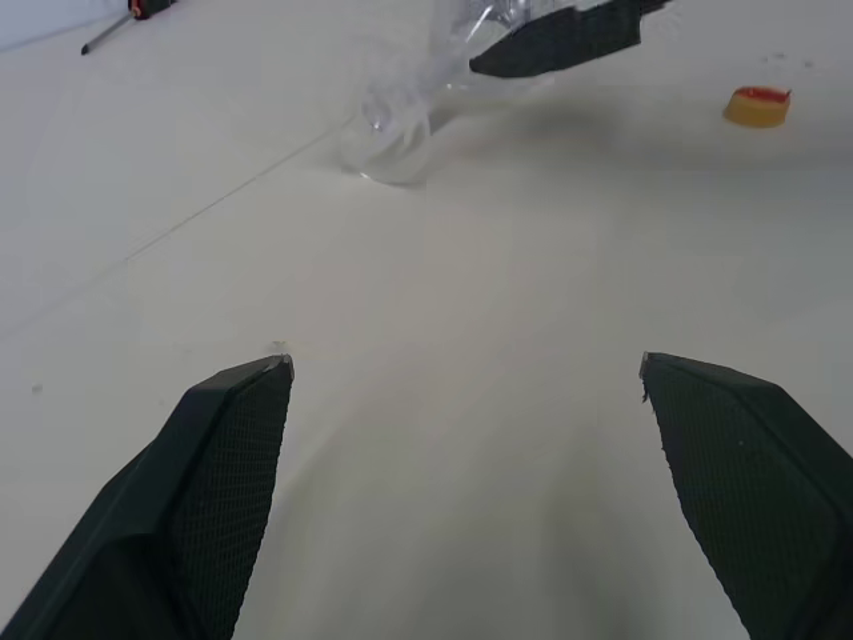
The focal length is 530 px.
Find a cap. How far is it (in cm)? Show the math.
Pixel: (757, 107)
Opposite edges: (757, 87), (757, 127)
Apparent size = 127 − 87 = 40 px
Actual size ≈ 2.2 cm
Distance from the camera = focal length × actual size / apparent size = 530 × 2.2 / 40 = 29.1 cm
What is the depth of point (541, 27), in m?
0.228
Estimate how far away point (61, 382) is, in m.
0.202
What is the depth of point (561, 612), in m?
0.118
